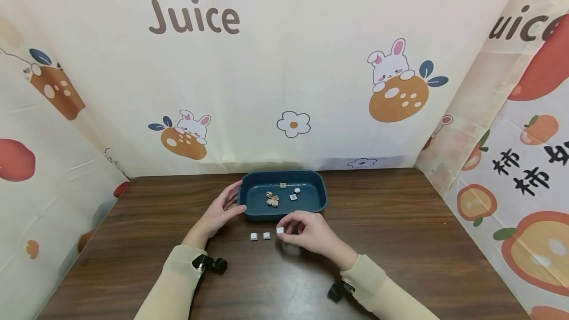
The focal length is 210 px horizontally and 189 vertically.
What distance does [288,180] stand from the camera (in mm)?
664

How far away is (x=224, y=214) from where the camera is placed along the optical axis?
1.654 feet

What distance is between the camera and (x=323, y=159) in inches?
25.45

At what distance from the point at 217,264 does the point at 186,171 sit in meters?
0.354

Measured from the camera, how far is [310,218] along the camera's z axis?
45.1 cm

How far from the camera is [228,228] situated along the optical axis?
561mm

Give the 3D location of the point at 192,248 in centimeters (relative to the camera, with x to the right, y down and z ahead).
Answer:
(-20.3, 21.6, 45.6)

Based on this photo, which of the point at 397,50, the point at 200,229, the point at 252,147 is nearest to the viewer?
the point at 397,50

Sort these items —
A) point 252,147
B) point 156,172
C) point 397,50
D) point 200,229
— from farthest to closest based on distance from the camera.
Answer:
point 156,172
point 252,147
point 200,229
point 397,50

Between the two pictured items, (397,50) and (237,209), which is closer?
(397,50)

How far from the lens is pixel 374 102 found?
50.0cm

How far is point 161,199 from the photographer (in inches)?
24.80

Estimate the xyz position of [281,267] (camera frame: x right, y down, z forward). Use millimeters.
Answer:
(-8, 282, 488)

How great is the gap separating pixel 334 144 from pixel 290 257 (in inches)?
13.76

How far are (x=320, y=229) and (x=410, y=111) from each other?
0.392 meters

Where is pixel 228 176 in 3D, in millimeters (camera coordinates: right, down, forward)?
(-192, 62, 704)

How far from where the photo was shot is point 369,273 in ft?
1.262

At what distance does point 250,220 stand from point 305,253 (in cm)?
17.9

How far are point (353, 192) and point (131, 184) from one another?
2.365 feet

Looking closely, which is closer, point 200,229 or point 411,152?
point 200,229

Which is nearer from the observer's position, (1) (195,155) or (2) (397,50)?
(2) (397,50)

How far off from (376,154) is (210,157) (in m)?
0.503

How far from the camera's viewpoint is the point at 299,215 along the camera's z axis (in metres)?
0.459
